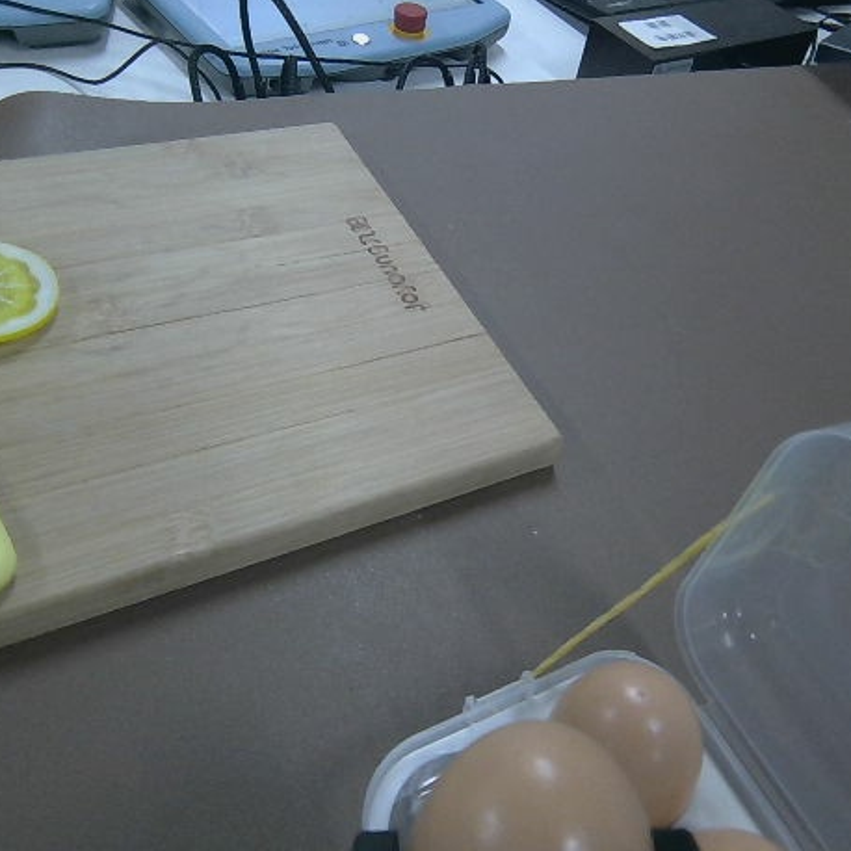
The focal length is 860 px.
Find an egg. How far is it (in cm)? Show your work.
Location: (534, 785)
Edge pixels: (435, 785), (630, 785)
Size in the image = 630 - 435 = 195 px
Actual size ≈ 3.5 cm
Distance = focal length × actual size / size in the image = 860 × 3.5 / 195 = 15.4 cm
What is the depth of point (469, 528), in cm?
32.1
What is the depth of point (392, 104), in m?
0.528
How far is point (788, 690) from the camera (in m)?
0.252
